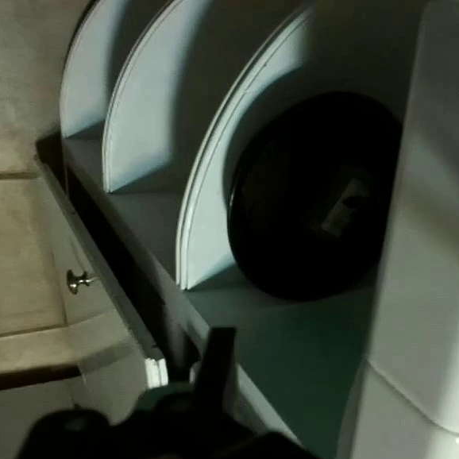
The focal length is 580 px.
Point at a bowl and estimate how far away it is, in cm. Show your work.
Location: (318, 198)
Endpoints: (292, 300), (327, 94)
Apparent size = sqrt((327 - 292)**2 + (300 - 94)**2) = 209 px
Real size ~ 17.3 cm
Distance = focal length * real size / apparent size = 580 * 17.3 / 209 = 48.0 cm
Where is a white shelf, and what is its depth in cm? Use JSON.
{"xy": [206, 239], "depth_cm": 50.3}
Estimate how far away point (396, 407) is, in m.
0.26
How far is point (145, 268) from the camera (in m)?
0.61
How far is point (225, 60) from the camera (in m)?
0.70
